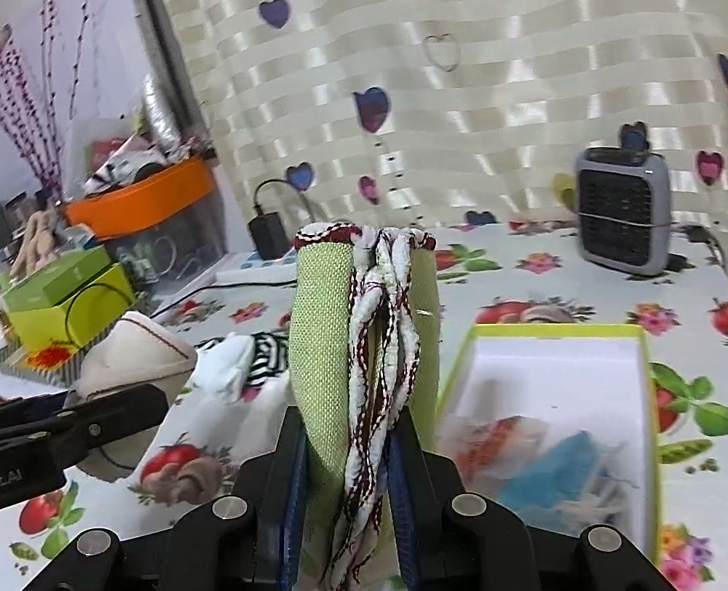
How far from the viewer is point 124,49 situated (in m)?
0.722

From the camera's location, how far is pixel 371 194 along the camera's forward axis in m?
0.699

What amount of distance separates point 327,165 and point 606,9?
477 millimetres

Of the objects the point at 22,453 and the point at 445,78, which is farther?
the point at 445,78

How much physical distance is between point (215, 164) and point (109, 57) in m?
0.371

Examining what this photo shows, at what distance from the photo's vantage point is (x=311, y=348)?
0.112m

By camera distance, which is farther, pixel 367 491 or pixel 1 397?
pixel 1 397

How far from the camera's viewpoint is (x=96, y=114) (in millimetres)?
832

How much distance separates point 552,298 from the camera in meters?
0.444

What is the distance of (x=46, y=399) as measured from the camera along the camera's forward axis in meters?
0.180

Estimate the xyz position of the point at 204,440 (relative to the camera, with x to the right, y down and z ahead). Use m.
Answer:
(-0.146, 0.134, 0.380)

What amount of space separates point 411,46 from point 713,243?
1.628 feet

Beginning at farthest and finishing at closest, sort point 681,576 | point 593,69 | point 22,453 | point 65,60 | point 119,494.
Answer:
point 65,60 → point 593,69 → point 119,494 → point 681,576 → point 22,453

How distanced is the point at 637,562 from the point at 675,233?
589mm

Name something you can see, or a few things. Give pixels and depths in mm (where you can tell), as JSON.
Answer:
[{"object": "lime-edged white box", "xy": [557, 351], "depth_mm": 351}, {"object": "folded green cloth", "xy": [327, 344], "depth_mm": 111}, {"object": "blue pack", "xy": [564, 461]}, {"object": "orange-patterned packet", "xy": [491, 439], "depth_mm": 260}]

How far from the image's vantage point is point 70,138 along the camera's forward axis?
0.672 m

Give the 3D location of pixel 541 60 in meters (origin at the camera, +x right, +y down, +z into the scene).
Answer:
(0.230, -0.301, 0.486)

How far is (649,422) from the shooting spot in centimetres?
24.4
